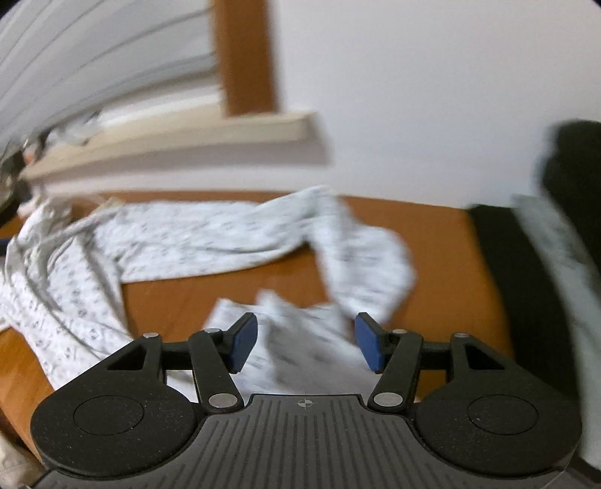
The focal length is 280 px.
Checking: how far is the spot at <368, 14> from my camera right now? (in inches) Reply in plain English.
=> Measured from the camera, the spot at <368, 14> is 9.1 inches away.
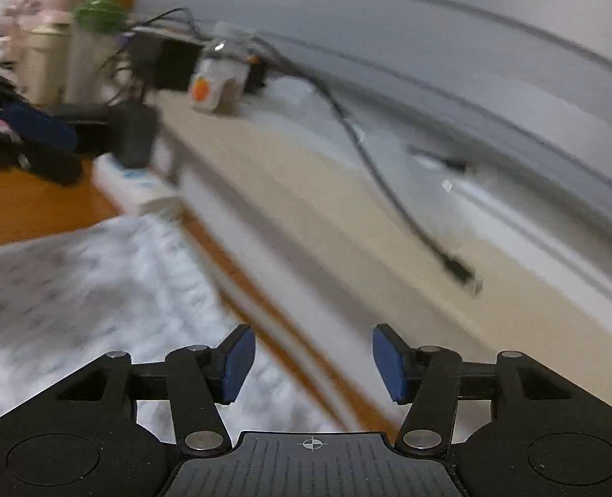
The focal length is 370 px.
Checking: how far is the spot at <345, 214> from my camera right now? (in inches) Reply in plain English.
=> Measured from the camera, the spot at <345, 214> is 8.5 inches away.
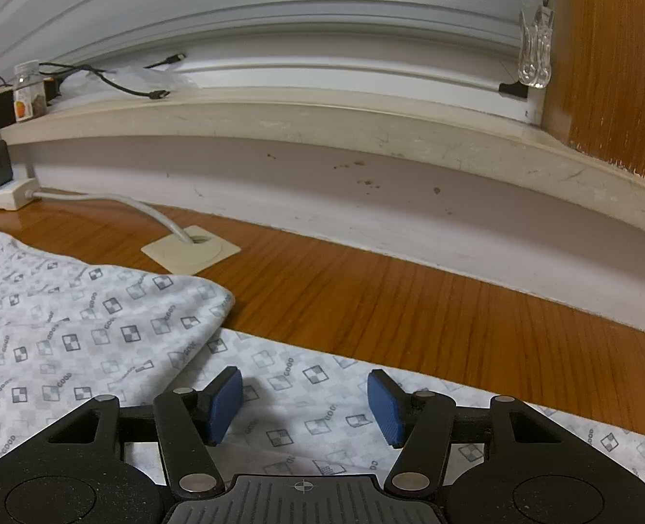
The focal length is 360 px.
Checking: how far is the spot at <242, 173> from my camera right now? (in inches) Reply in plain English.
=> Measured from the camera, the spot at <242, 173> is 11.6 inches away.
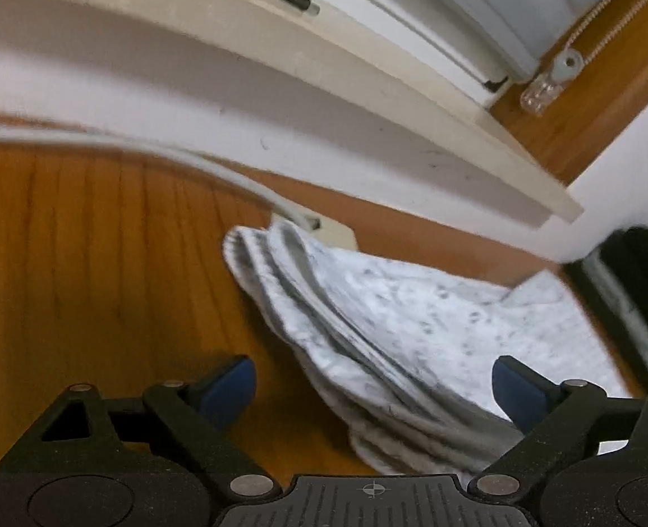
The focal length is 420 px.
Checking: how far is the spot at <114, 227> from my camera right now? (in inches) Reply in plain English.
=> Measured from the camera, the spot at <114, 227> is 7.8 inches away.
